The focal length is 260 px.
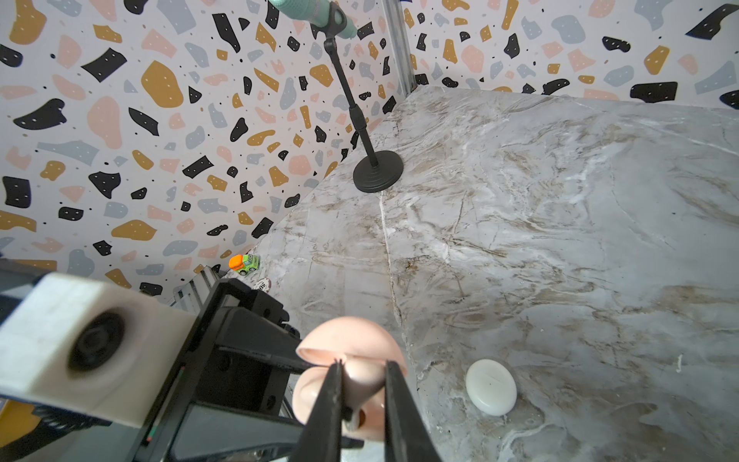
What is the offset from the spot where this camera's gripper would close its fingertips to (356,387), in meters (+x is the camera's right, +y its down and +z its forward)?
(-0.002, 0.006, 0.004)

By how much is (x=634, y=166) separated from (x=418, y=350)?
40.8 cm

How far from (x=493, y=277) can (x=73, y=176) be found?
26.37 inches

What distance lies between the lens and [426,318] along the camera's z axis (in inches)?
14.17

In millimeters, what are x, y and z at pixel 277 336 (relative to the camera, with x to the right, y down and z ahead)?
(-46, 54, 138)

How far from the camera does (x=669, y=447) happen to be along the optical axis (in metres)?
0.224

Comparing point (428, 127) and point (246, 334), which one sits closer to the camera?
point (246, 334)

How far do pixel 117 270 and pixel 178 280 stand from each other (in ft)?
0.341

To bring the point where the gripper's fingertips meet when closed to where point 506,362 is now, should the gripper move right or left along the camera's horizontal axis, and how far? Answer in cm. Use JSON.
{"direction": "right", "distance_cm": 16.5}

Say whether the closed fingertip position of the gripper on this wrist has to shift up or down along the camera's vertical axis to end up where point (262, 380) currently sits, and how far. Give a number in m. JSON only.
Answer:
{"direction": "down", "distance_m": 0.039}

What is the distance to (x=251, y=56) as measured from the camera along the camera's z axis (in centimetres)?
52.2

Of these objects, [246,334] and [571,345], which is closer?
[246,334]

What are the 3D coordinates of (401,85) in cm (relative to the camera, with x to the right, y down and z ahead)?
(11.3, -40.4, 78.2)

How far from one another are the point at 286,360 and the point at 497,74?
28.24 inches

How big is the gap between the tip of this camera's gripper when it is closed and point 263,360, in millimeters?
74

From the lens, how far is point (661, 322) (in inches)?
10.73

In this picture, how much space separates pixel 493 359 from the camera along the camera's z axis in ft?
1.001

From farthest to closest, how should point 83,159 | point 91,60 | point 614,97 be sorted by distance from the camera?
point 614,97, point 83,159, point 91,60

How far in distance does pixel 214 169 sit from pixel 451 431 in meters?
0.586

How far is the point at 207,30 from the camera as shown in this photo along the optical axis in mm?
465

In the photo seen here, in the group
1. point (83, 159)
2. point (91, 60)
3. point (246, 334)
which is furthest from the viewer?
point (83, 159)

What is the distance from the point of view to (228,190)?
1.904 feet

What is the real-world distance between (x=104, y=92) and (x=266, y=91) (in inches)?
10.25

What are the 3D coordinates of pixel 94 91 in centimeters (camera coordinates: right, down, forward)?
(-42.0, -20.0, 40.4)

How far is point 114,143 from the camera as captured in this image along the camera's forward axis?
0.437 meters

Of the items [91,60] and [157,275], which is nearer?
[91,60]

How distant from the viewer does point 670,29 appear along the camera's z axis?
0.394 meters
